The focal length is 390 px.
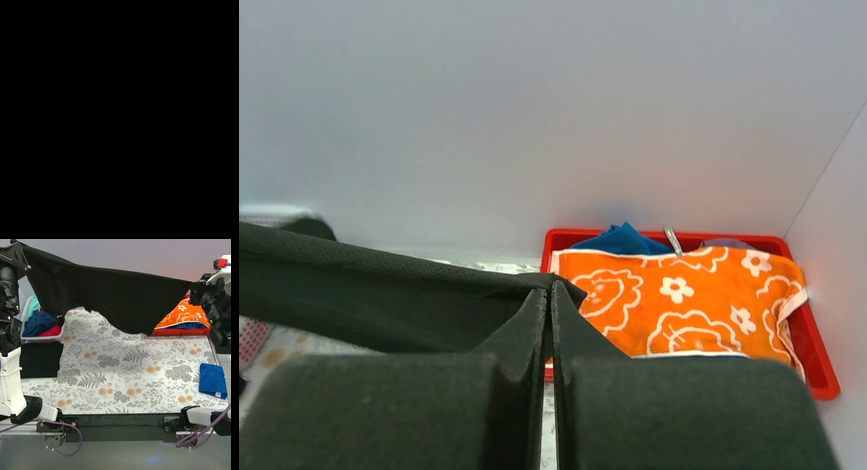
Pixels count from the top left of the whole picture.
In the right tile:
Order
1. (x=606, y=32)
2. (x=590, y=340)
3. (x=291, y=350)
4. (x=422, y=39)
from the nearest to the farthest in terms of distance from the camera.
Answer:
1. (x=590, y=340)
2. (x=606, y=32)
3. (x=422, y=39)
4. (x=291, y=350)

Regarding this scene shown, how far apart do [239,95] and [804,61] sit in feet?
2.723

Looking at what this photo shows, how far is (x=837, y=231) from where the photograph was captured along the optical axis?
54.8 cm

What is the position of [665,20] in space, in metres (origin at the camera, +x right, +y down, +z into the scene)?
(0.135, -0.266, 0.462)

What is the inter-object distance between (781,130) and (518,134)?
389 mm

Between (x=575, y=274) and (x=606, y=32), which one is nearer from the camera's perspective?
(x=606, y=32)

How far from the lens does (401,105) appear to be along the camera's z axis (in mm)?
593

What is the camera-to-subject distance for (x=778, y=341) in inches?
23.81

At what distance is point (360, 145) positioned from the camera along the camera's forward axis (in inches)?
25.94

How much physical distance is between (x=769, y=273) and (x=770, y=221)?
0.314 feet

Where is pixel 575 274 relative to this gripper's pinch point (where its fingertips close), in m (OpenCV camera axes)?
(0.041, 0.045, 0.549)

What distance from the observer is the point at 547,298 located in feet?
0.407

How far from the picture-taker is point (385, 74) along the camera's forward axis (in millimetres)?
558

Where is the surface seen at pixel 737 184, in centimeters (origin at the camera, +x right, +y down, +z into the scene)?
(30.3, -9.0, 62.9)

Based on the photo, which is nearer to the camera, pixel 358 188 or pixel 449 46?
pixel 449 46

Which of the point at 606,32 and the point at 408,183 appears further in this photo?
the point at 408,183

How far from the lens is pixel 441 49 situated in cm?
52.0

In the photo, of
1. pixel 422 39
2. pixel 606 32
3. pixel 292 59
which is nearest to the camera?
pixel 606 32

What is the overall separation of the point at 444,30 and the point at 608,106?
244 mm

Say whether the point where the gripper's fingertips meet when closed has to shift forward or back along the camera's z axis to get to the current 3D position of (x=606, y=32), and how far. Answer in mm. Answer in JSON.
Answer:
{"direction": "forward", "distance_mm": 332}

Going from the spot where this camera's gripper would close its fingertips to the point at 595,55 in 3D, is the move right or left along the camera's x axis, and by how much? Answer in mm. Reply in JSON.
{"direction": "right", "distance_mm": 56}

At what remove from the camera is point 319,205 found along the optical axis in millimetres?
785

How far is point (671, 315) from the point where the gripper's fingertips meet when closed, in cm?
46.4

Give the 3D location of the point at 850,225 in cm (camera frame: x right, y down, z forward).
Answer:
(40.6, -1.9, 52.1)

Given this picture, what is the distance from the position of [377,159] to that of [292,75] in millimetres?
168

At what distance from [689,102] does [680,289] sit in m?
0.277

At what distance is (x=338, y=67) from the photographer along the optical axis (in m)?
0.557
